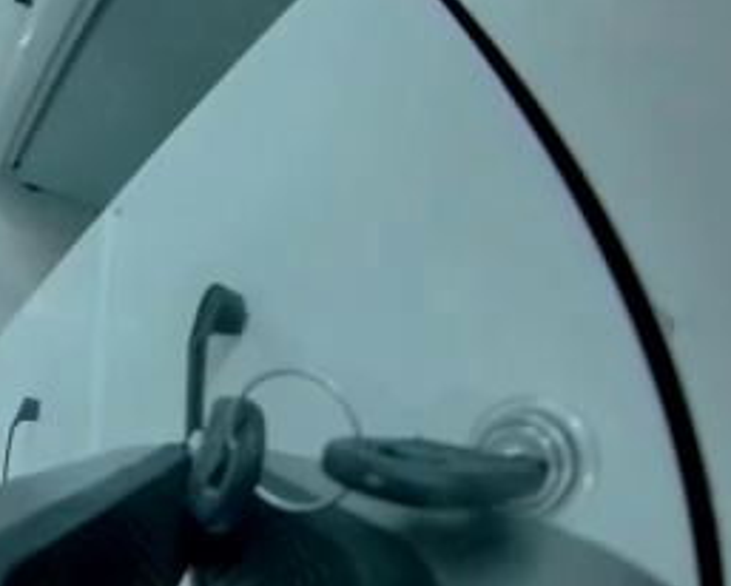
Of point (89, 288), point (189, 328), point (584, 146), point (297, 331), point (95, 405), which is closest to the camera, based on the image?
point (584, 146)

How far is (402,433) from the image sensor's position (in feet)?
0.295

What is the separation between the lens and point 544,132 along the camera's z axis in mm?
86

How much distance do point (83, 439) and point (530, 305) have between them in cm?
18.5

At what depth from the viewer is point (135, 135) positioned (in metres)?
0.527

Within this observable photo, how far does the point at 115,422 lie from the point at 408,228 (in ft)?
0.453

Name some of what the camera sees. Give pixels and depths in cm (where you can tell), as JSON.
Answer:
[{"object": "black handle", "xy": [220, 308], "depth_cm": 12.4}, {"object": "lock", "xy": [570, 467]}, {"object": "key", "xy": [425, 470]}]

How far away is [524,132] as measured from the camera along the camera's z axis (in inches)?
3.49

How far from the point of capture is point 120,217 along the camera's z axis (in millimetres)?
199

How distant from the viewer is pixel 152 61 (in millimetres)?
425

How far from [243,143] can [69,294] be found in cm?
16.6

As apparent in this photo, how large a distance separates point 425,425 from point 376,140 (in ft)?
0.226

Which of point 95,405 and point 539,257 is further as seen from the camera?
point 95,405

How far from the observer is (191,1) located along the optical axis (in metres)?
0.374

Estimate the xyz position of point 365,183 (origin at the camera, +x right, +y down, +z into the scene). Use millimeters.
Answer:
(1, -28, 110)

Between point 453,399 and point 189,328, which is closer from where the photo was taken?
point 453,399

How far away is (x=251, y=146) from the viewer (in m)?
0.142

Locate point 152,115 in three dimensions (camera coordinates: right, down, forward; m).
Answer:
(-0.281, -0.246, 0.503)
